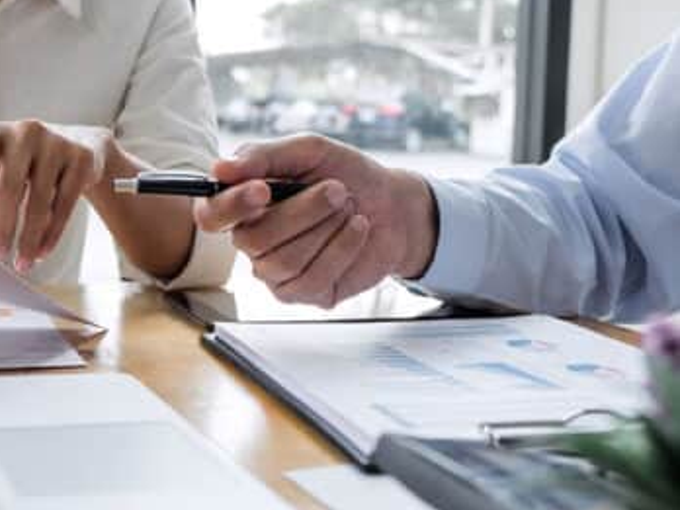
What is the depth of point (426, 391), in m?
0.68
